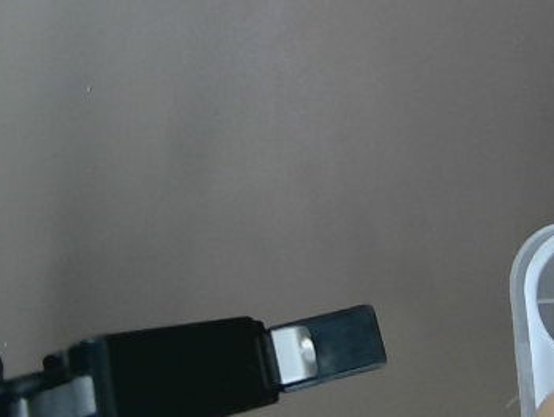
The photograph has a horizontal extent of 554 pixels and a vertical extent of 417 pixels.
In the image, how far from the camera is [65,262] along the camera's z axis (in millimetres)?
610

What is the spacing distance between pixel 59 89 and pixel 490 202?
0.475m

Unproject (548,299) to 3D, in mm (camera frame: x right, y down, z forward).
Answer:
(99, 33, 264)

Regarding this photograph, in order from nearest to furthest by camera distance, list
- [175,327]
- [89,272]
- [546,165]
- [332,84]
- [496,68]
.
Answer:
[175,327]
[546,165]
[496,68]
[332,84]
[89,272]

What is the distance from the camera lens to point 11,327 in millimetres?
662

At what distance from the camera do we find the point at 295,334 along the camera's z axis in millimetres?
210

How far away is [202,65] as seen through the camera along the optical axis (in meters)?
0.506

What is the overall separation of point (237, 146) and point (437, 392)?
20.7 cm

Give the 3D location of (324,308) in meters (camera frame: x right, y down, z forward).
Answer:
(0.025, 0.052, 0.383)

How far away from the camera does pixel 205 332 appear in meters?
0.194

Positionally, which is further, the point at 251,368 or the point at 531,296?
the point at 531,296

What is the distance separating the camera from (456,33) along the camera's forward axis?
13.51 inches

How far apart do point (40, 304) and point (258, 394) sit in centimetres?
47.4

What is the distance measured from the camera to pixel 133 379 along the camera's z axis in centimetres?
17.8

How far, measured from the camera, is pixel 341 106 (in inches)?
15.61

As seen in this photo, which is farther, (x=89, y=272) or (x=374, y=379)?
(x=89, y=272)

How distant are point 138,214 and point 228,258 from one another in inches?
4.54

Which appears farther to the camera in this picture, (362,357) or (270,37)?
(270,37)

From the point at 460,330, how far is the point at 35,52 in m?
0.562

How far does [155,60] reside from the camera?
0.555m

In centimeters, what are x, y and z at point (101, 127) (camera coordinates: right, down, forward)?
(-14.2, -6.7, 60.3)

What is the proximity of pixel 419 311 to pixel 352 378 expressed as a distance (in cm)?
5.1

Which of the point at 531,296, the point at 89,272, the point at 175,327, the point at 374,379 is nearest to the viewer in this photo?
the point at 175,327
